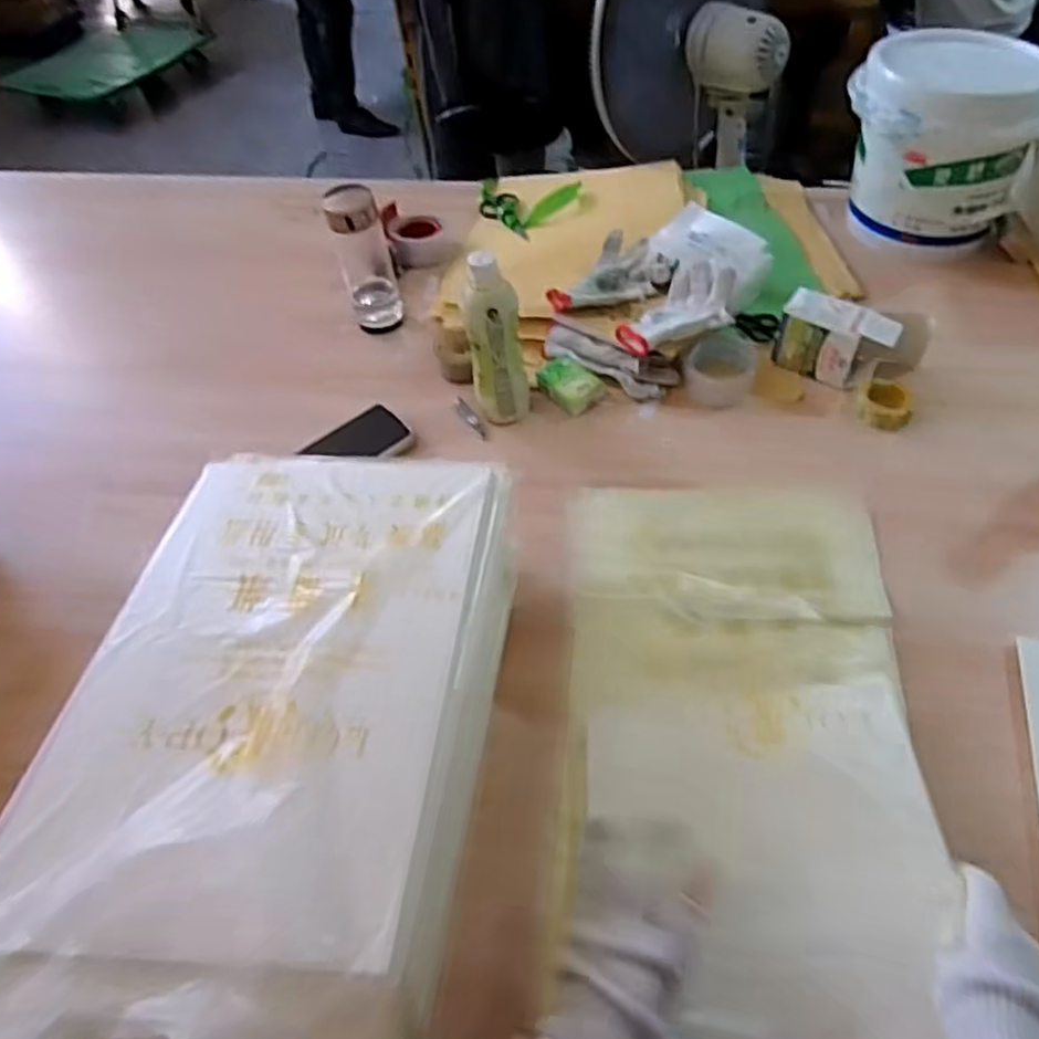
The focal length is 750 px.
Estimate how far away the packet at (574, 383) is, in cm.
93.4
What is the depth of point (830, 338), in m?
0.903
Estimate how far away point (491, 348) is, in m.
0.827
